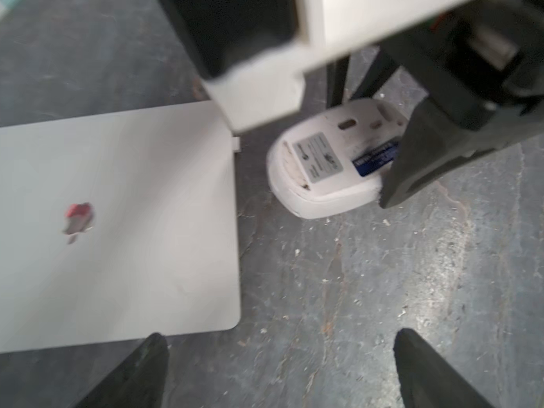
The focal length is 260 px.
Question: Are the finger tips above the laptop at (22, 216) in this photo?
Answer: No

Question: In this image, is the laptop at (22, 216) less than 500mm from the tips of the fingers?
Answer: Yes

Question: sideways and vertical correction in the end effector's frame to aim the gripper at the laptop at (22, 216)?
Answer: 261mm left, then 46mm down

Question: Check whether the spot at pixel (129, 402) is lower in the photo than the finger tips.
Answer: Yes

